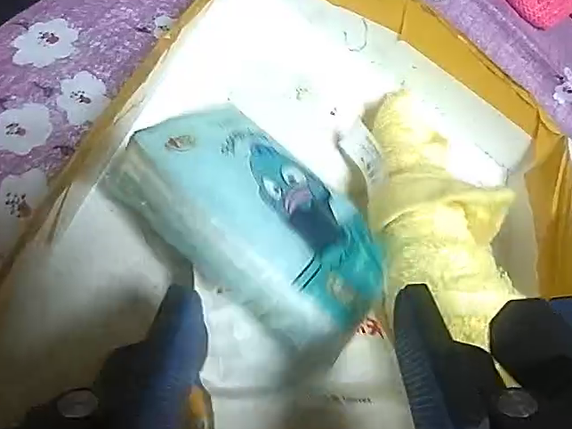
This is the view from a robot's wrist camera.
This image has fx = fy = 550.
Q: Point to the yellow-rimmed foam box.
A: column 557, row 162
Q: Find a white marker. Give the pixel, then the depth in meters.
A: I don't see any white marker in this image.
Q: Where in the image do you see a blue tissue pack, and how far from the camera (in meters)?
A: column 250, row 211, 0.140 metres
